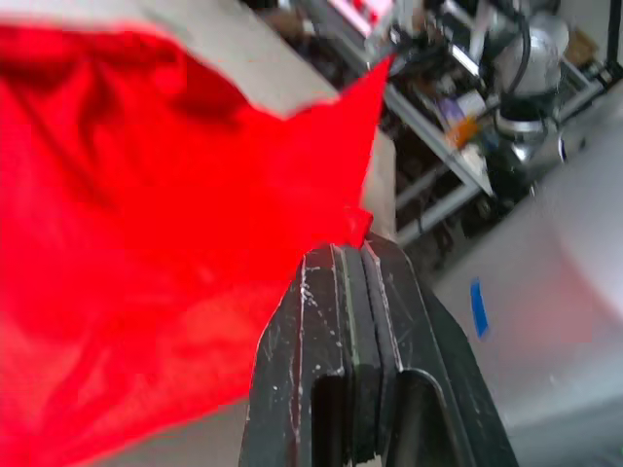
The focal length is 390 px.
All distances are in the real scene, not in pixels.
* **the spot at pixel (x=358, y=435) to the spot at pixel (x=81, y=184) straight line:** 20.1 centimeters.
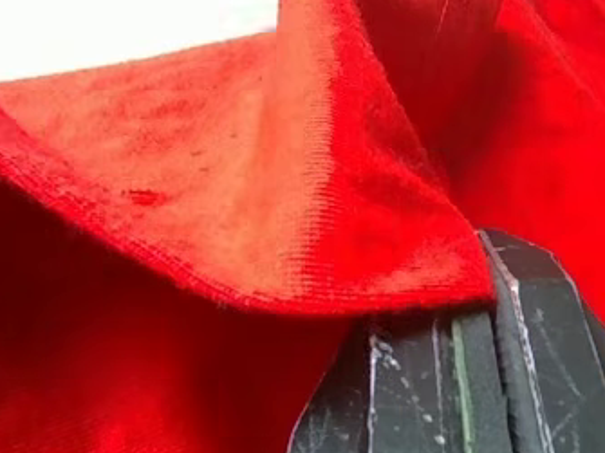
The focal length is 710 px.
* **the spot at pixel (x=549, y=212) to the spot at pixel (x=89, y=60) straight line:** 8.8 centimeters.
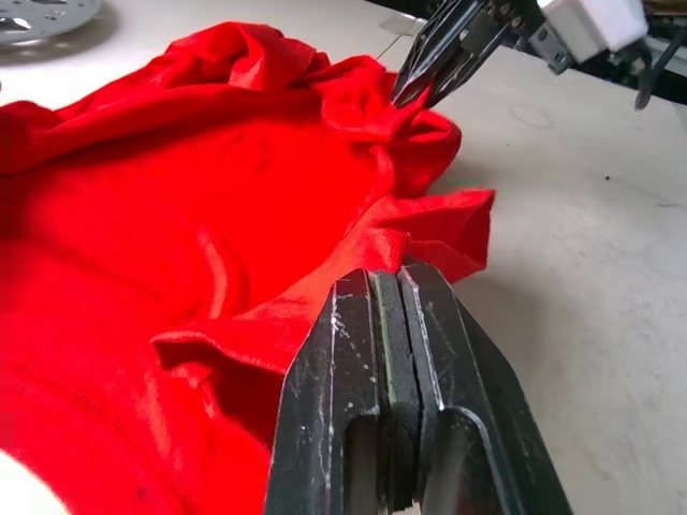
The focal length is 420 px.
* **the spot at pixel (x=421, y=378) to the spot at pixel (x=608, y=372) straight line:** 19.8 centimeters.
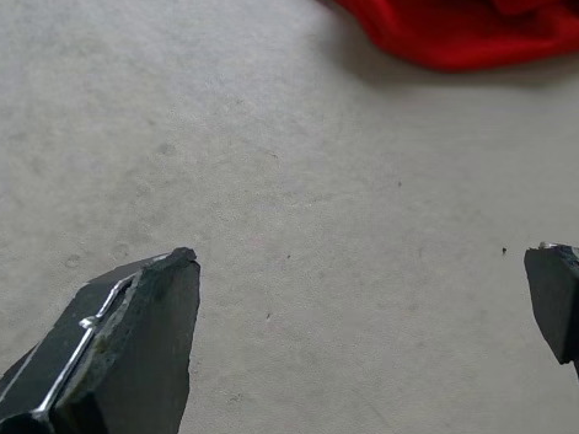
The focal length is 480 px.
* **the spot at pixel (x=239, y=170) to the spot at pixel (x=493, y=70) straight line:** 12.7 centimeters.
